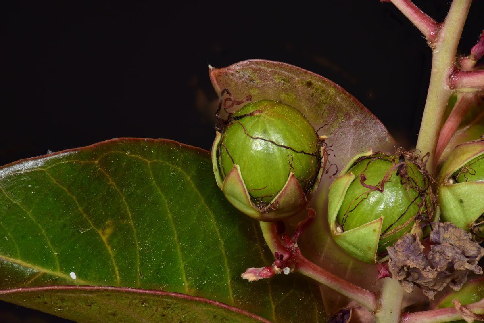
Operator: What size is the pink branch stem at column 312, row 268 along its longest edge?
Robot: ~13 mm
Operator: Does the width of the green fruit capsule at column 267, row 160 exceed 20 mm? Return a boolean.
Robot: False
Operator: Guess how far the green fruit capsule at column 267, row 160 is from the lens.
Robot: ~76 mm
